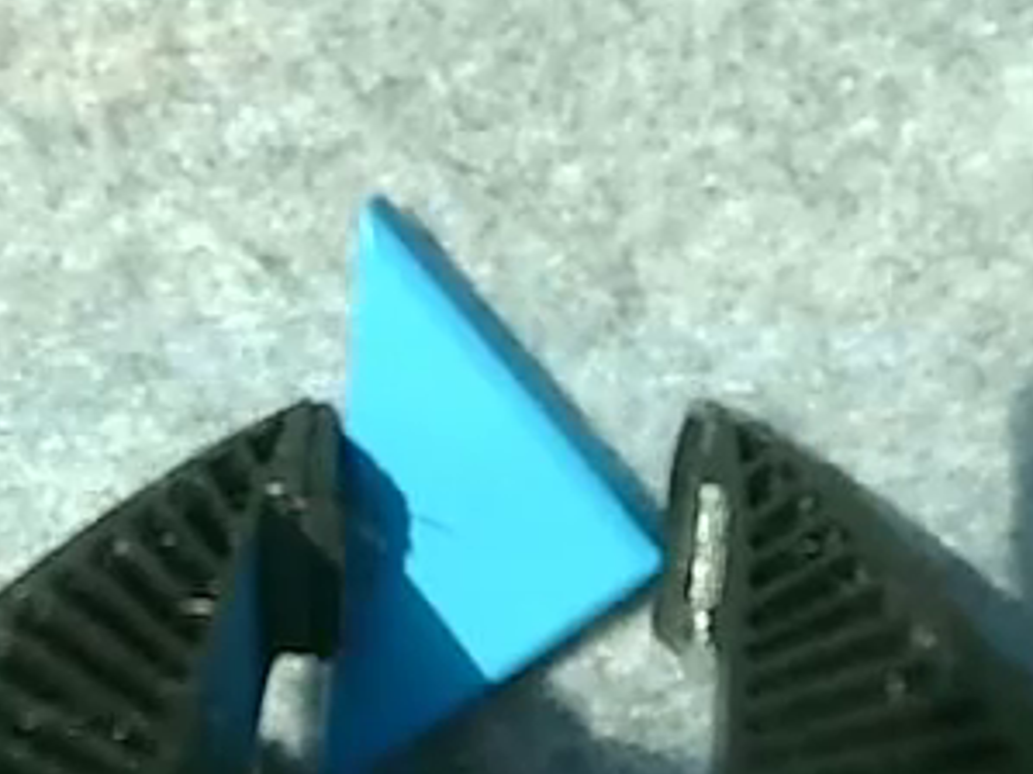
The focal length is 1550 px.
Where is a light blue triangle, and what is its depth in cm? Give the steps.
Location: (495, 523)
Edge pixels: (349, 491), (652, 509)
Apparent span = √((652 - 349)² + (509 - 491)²) = 304 px
Real span ≈ 2.3 cm
Distance from the camera = focal length × real span / apparent span = 1550 × 2.3 / 304 = 11.7 cm
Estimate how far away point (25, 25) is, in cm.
12.3
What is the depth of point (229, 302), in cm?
12.5
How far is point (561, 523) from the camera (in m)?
0.115
